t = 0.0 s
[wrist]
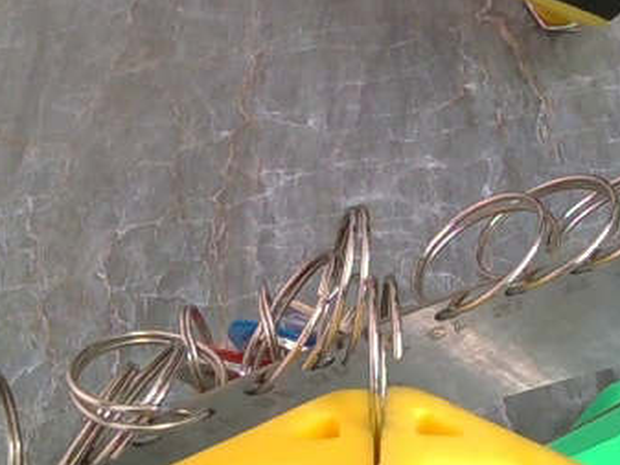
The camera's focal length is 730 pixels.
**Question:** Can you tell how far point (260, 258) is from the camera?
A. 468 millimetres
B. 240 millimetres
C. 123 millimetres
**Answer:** B

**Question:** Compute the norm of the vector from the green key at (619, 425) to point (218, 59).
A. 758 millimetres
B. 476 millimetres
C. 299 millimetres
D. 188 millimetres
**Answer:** D

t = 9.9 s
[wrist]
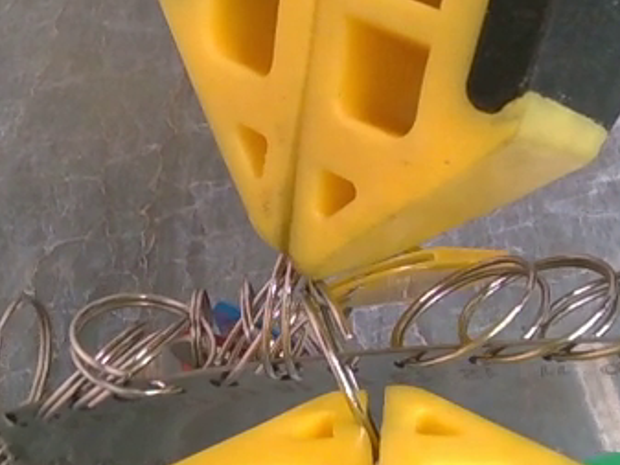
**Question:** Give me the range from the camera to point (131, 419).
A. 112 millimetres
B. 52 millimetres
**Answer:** A

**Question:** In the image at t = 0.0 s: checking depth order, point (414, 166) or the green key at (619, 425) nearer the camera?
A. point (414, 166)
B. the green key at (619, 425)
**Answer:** B

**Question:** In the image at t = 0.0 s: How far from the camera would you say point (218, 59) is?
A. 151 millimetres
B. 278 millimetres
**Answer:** B

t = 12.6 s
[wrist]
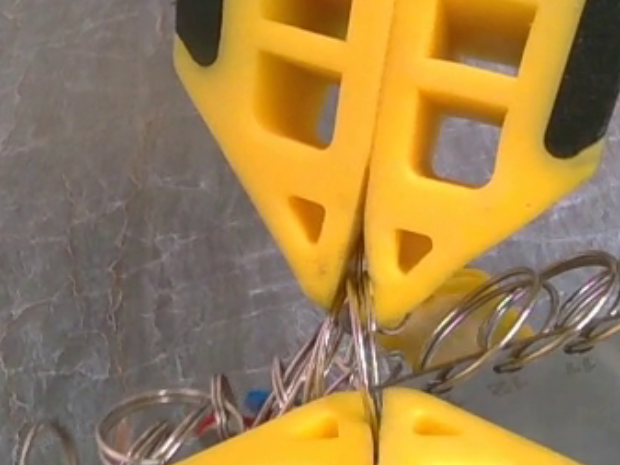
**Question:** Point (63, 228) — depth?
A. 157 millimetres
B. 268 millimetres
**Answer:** B

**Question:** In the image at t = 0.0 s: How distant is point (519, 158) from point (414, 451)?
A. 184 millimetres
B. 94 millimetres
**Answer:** A

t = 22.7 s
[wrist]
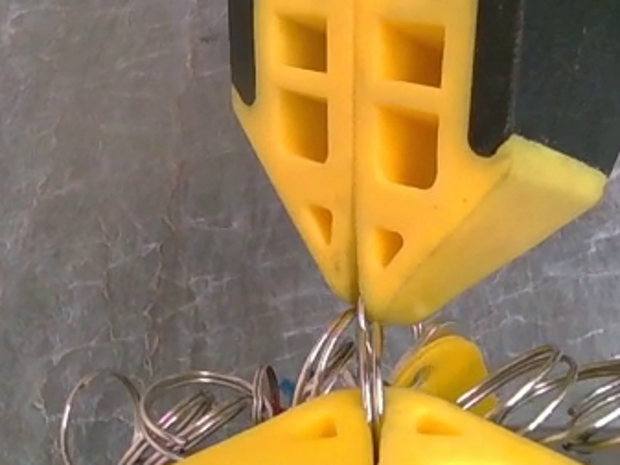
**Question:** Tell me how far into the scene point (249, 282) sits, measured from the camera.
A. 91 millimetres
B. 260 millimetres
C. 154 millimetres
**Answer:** B

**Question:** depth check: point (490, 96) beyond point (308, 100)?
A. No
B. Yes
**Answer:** A

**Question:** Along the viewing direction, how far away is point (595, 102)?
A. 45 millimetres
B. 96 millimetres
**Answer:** B

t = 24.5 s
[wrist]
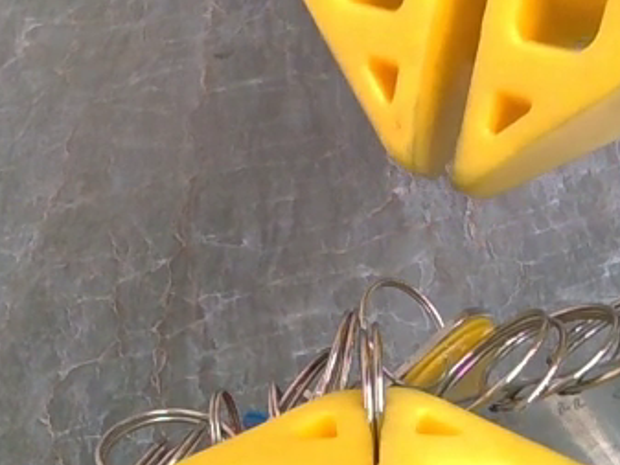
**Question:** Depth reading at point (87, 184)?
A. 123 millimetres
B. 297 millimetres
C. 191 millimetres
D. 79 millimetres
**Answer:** B

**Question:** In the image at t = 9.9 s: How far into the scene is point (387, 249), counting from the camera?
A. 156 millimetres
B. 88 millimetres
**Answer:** B

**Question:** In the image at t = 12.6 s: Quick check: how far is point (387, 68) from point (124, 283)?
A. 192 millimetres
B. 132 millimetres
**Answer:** A

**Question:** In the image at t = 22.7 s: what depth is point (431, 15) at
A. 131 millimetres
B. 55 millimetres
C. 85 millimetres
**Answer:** C

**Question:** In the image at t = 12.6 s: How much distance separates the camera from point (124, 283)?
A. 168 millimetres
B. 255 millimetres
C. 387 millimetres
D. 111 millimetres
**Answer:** B

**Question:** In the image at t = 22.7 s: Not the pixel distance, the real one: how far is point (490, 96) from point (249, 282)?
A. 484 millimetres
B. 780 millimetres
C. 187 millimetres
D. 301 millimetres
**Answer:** C

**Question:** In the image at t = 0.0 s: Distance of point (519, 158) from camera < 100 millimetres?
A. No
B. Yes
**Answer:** A

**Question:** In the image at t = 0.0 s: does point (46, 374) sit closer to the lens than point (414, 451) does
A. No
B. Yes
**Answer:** A

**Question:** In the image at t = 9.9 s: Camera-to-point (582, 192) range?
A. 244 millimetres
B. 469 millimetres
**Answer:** A

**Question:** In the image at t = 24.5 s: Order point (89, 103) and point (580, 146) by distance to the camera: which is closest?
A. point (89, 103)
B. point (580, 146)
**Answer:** B

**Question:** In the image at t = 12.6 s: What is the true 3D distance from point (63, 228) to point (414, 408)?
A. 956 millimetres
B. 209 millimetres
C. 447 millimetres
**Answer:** B

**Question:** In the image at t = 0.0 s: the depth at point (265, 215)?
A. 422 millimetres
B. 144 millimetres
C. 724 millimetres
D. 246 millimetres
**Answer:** D

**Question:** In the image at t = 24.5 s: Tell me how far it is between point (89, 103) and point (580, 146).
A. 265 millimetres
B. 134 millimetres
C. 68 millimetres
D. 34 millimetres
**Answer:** A

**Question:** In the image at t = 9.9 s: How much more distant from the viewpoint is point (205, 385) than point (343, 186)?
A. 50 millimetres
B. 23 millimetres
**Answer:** B

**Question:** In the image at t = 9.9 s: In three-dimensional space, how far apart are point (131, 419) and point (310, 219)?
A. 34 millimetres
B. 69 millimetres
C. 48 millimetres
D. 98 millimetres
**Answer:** C

